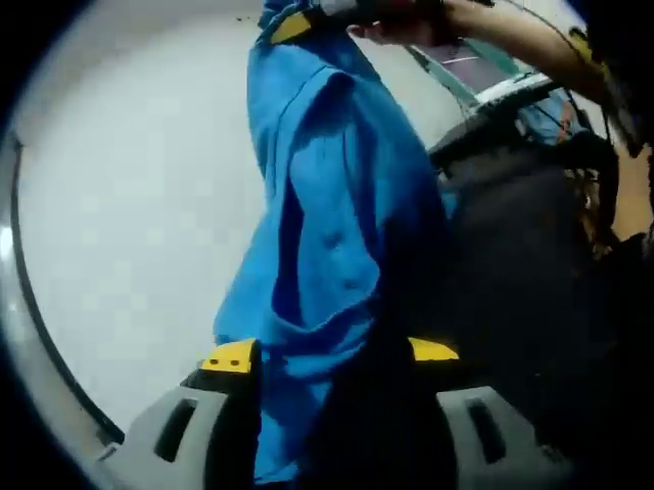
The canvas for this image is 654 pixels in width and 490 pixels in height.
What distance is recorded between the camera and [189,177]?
0.578 m

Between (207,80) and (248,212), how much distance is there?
0.694m

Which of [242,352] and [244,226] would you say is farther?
[244,226]

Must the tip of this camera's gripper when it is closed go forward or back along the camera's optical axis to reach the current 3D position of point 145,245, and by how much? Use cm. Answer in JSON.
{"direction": "forward", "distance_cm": 35.6}

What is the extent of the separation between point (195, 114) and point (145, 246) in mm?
526

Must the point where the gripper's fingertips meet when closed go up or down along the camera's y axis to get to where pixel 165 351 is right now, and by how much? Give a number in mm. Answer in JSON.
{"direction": "down", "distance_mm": 272}

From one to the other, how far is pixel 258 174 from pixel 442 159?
977 mm

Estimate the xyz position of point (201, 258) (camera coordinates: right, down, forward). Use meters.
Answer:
(-0.392, 0.039, 0.569)

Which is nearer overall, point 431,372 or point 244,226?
point 431,372

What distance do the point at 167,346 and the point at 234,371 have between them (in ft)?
2.125

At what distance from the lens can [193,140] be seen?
594 millimetres

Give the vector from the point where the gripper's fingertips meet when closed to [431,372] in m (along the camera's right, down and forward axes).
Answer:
(0.043, 0.001, -0.053)

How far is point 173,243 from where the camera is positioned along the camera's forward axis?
530mm

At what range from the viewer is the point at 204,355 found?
20.27 inches

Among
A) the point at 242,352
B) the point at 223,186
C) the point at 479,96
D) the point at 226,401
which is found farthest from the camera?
the point at 223,186

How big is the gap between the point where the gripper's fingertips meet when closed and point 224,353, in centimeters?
6.2

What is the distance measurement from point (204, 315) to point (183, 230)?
0.882ft

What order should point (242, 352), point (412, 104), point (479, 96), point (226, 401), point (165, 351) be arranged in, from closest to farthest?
point (226, 401) → point (242, 352) → point (479, 96) → point (165, 351) → point (412, 104)

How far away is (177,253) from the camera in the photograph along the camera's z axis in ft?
1.747

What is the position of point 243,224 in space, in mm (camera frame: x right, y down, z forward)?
(-283, -70, 653)

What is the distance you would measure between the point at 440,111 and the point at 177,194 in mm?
1964

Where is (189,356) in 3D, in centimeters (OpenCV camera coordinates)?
(-43.3, 33.8, 48.9)

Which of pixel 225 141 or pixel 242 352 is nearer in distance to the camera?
pixel 242 352

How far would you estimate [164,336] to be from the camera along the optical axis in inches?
18.22

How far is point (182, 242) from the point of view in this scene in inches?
21.49

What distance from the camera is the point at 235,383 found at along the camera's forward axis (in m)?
0.067

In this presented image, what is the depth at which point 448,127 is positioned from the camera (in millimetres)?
1460
